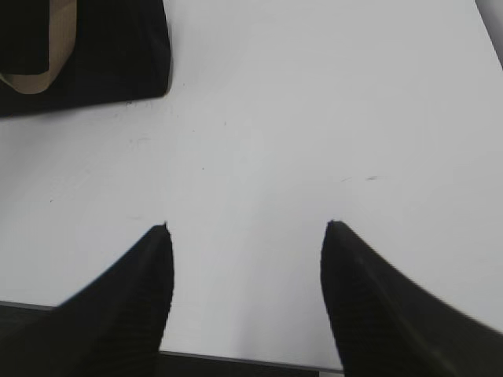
* **the bag seen at (118, 47) left/right of gripper:** left
